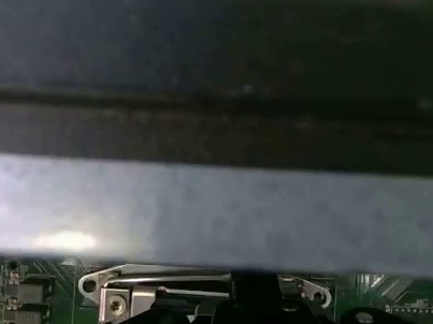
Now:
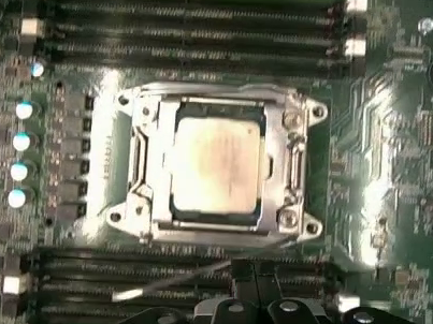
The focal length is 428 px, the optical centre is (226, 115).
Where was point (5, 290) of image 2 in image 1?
out of view
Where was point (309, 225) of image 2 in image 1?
out of view
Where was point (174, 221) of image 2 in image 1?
out of view
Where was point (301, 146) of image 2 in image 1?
out of view
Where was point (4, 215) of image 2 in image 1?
out of view
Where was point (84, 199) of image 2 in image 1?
out of view
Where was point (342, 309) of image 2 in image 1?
out of view
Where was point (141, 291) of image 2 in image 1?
out of view
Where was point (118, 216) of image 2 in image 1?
out of view
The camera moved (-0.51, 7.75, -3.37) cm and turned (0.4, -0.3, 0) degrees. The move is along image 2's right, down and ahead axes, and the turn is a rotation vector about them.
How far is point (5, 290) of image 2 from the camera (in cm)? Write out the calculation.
In image 1: out of view, so can't triangulate
Depth ≈ 18.3 cm
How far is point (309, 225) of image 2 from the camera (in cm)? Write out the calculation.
In image 1: out of view, so can't triangulate
Depth ≈ 20.6 cm
